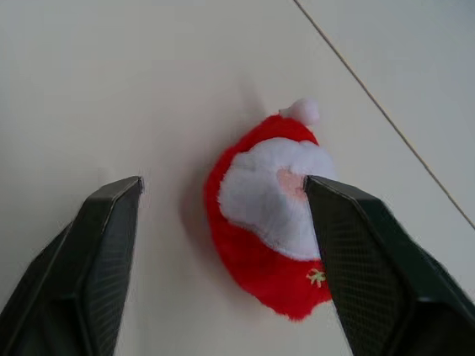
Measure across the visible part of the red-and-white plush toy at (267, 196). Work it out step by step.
Real span ≈ 7.8 cm
Opposite edges: (265, 305), (270, 116)
Apparent span = √((270 − 265)² + (305 − 116)²) = 189 px
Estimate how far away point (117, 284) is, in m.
0.074
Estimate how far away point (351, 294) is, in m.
0.073
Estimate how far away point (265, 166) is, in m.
0.120
